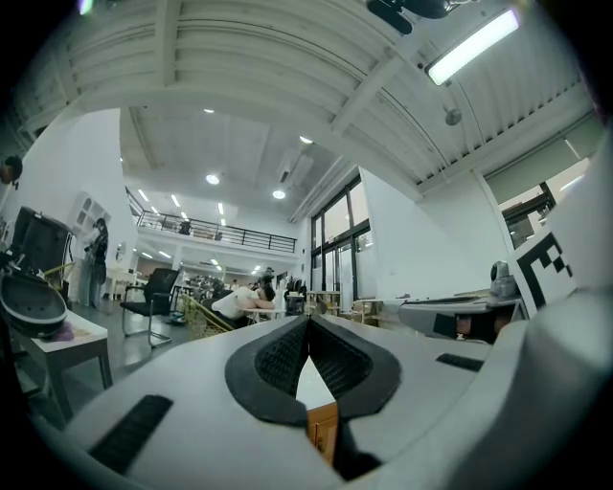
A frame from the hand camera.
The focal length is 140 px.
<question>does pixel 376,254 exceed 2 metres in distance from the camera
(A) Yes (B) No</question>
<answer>(A) Yes</answer>
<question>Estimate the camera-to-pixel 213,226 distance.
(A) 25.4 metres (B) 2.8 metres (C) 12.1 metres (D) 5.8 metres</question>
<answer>(D) 5.8 metres</answer>
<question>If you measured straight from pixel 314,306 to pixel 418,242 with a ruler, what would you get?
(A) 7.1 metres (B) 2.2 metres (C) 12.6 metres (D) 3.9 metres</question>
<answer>(B) 2.2 metres</answer>
